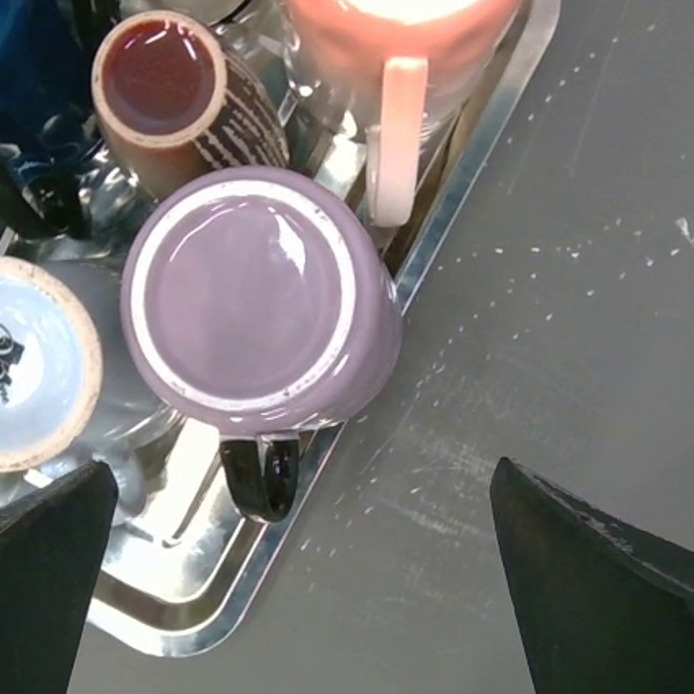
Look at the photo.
<question>To drag a cursor across this photo from the handle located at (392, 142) to the purple mug located at (262, 317), which way would you move the mouse, left or right?</question>
<answer>left</answer>
<question>If this image were projected onto a thin translucent screen, which side of the handle would the purple mug located at (262, 317) seem to be on, left or right, to someone standing beside the projector?</question>
<answer>left</answer>
